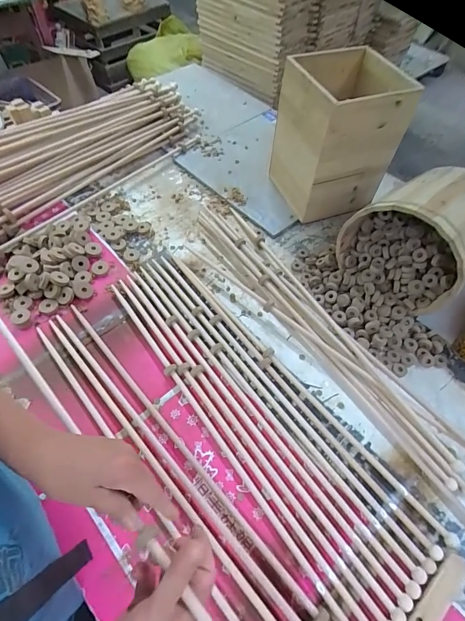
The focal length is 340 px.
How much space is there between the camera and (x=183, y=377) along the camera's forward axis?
0.603 meters

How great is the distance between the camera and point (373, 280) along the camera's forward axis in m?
0.655

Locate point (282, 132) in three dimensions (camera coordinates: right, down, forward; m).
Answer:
(0.121, -0.431, 0.818)

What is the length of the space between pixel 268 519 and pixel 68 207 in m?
0.811

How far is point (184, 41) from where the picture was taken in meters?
1.995

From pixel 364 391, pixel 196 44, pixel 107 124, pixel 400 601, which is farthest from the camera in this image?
pixel 196 44

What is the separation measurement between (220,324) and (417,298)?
1.248 feet

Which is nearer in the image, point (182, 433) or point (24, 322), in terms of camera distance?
point (182, 433)

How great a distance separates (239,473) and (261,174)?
0.729 m

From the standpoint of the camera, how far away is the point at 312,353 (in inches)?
25.21

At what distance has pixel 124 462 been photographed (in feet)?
1.082

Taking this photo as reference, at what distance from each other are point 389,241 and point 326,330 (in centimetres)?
21.5

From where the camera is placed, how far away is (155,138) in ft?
3.164

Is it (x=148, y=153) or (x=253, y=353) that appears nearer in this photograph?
(x=253, y=353)

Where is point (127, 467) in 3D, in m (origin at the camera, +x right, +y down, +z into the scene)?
(-0.103, 0.153, 0.329)

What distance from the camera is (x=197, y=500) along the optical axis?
0.508 meters

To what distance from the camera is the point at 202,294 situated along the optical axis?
71.1 cm

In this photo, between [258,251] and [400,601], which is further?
[258,251]

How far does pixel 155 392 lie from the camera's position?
0.596m

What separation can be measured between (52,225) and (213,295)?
0.409 metres

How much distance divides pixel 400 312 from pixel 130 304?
53.5 cm

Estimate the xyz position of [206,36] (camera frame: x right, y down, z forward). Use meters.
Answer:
(-0.093, -0.995, 1.227)

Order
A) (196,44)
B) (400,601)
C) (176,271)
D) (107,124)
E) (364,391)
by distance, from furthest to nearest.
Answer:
(196,44)
(107,124)
(176,271)
(364,391)
(400,601)
